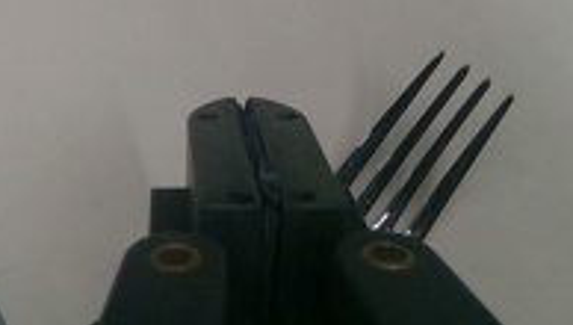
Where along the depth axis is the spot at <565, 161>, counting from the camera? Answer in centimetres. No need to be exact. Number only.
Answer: 16
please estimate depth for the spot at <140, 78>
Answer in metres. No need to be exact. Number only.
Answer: 0.15
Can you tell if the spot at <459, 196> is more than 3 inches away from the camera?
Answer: yep
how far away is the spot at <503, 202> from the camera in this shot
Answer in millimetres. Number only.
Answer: 159
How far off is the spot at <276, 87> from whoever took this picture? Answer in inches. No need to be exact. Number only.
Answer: 6
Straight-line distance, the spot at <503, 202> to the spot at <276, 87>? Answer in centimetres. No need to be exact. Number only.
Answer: 6
